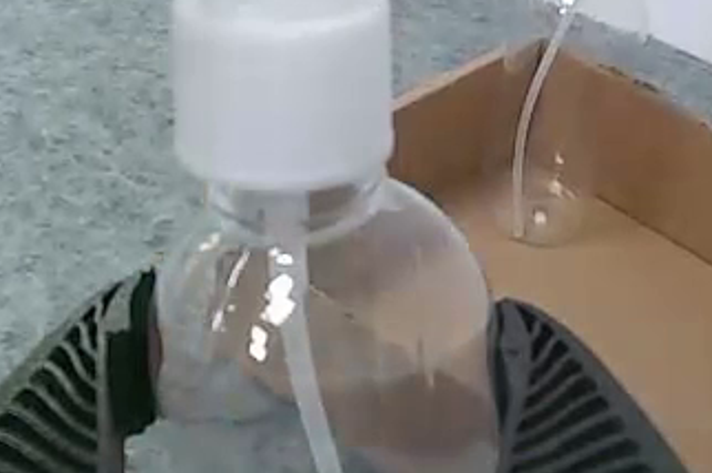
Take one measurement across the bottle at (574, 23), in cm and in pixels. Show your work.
Physical size ≈ 4.4 cm
Edges: (519, 5), (640, 46)
Size in pixels = sqrt((640 - 519)^2 + (46 - 5)^2) = 128 px
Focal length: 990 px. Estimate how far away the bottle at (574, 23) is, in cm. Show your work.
Distance = focal length * physical size / size in pixels = 990 * 4.4 / 128 = 34.0 cm
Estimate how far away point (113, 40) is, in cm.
38.3
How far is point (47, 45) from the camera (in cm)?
37.5
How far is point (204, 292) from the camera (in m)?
0.110
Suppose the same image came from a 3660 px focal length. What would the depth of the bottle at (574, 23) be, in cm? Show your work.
Distance = focal length * physical size / size in pixels = 3660 * 4.4 / 128 = 125.8 cm
